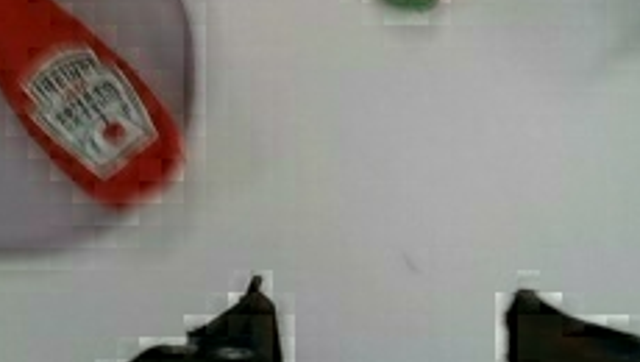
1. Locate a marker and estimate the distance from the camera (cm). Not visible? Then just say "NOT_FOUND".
NOT_FOUND
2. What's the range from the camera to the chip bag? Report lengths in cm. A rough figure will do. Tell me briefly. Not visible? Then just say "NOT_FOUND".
NOT_FOUND
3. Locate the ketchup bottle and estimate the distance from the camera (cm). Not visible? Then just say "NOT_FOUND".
column 51, row 79, 48 centimetres
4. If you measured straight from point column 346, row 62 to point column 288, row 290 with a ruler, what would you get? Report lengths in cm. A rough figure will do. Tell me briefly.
From point column 346, row 62 to point column 288, row 290 it is 15 centimetres.
